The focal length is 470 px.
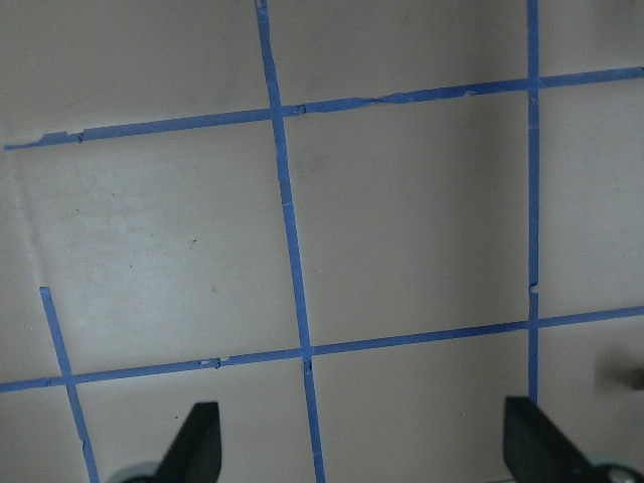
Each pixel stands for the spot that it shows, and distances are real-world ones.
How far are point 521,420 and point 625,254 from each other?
1.399ft

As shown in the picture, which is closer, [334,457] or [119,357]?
[119,357]

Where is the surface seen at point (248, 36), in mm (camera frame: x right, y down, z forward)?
(-67, -179, 409)

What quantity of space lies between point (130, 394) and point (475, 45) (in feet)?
1.58

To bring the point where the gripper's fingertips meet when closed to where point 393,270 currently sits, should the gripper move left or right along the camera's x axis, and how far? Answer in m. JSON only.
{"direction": "right", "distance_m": 0.058}

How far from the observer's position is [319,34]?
0.41m

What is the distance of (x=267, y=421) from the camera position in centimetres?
50.3

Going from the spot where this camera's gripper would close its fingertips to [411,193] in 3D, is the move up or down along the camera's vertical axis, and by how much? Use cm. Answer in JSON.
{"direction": "up", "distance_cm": 10.4}

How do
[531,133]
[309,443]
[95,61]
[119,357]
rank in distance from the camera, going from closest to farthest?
[95,61], [531,133], [119,357], [309,443]

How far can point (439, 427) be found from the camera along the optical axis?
514mm

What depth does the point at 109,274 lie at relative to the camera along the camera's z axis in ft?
1.50

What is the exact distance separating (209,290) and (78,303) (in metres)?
0.13

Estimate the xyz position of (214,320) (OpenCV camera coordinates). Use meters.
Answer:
(-0.110, 0.080, 0.472)

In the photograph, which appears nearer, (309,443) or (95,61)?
(95,61)

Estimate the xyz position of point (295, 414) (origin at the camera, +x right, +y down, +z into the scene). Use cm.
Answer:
(-3.1, 18.5, 50.3)

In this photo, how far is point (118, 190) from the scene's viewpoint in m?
0.44

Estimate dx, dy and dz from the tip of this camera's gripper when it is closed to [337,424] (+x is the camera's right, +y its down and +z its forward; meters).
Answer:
(0.003, 0.141, 0.348)

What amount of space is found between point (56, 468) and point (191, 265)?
0.28 m

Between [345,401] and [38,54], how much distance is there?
17.39 inches

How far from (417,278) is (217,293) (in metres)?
0.20

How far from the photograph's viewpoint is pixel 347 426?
0.51 metres

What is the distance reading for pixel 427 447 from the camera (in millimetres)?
520

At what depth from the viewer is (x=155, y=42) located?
1.336ft

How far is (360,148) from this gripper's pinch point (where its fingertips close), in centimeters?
31.3

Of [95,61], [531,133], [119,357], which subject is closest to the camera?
[95,61]

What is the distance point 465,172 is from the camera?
0.45 meters

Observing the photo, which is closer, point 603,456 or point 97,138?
point 97,138
